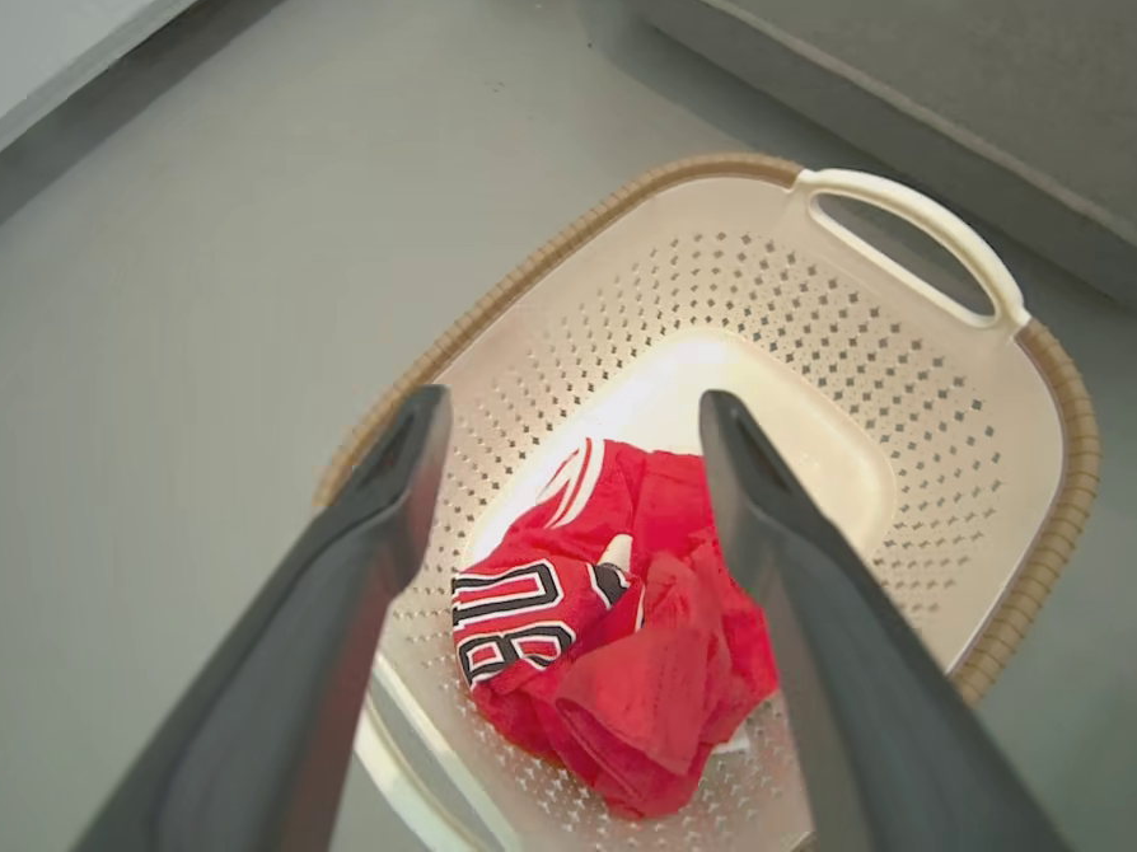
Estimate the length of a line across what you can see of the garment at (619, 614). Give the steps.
Real size ≈ 14.3 cm
Endpoints: (518, 518), (736, 726)
Apparent size = √((736 - 518)² + (726 - 518)²) = 301 px
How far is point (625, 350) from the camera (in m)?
0.414
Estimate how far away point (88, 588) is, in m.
0.443
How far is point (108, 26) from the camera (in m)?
0.519
